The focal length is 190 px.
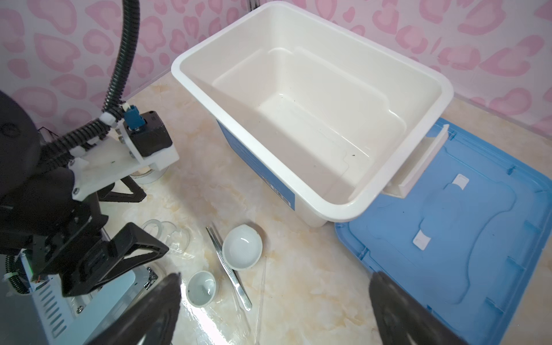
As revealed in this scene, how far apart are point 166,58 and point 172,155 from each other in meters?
0.571

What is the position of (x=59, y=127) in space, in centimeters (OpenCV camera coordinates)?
(-57.0, -11.4, 51.2)

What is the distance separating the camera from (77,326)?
9.72 inches

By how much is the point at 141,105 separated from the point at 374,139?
1.832 ft

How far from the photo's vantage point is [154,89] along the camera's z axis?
52.5 centimetres

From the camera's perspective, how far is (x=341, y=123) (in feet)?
1.286

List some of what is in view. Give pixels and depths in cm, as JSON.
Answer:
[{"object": "tub", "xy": [314, 125], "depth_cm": 43.1}]

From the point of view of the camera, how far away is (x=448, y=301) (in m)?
0.278

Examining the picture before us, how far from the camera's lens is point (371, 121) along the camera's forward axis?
34.2 centimetres

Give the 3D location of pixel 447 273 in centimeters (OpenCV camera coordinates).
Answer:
(26.3, 14.3, 29.2)

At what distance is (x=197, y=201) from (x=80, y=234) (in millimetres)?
217

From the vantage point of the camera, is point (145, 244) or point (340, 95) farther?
point (340, 95)

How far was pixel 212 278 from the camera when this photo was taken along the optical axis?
0.291m

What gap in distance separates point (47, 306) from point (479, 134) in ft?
2.755

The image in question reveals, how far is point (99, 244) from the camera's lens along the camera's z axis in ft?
0.571

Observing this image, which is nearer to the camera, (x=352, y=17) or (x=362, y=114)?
(x=362, y=114)

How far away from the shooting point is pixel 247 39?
0.348 m

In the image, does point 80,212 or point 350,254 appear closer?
point 80,212
